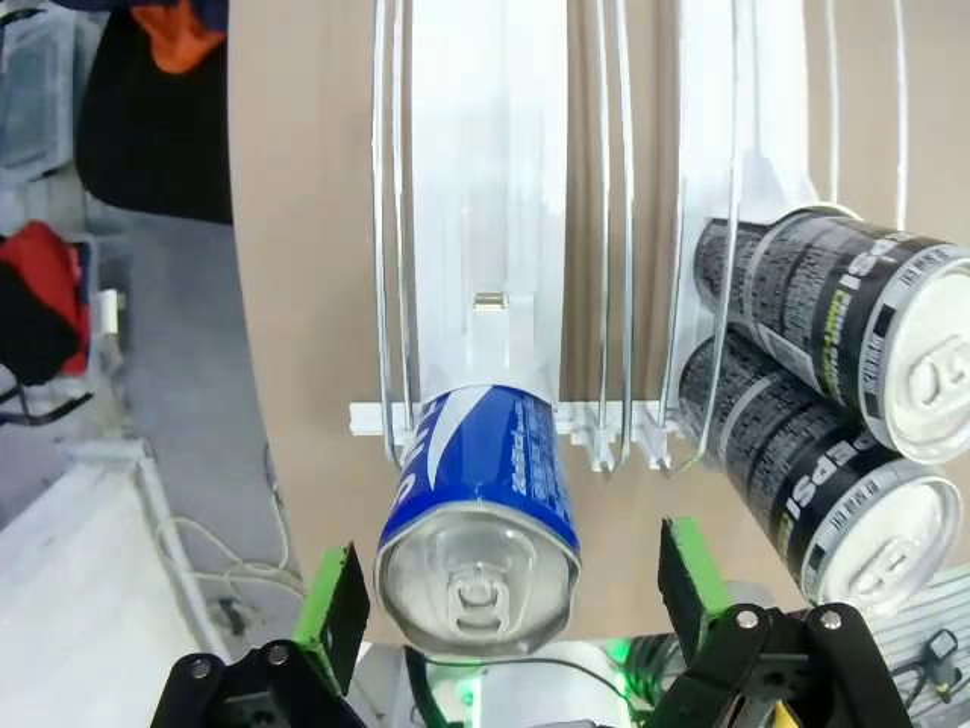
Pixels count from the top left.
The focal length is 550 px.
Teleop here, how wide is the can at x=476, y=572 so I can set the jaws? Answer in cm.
Close to 4.4 cm.
